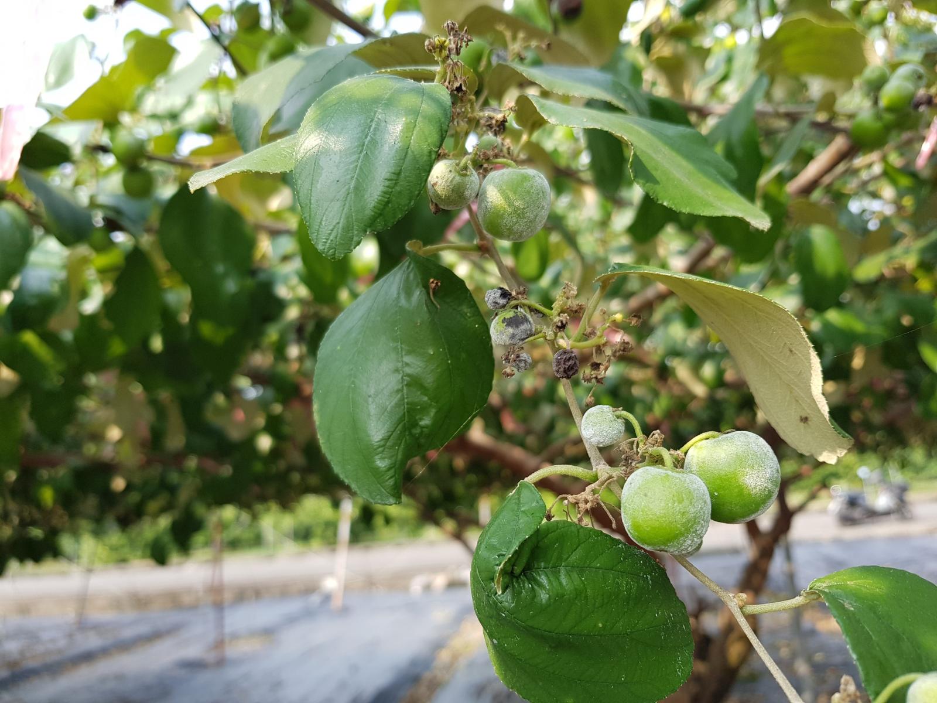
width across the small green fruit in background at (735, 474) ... 2 cm
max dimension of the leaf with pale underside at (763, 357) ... 8 cm
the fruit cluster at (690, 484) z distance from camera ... 24 cm
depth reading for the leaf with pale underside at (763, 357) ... 27 cm
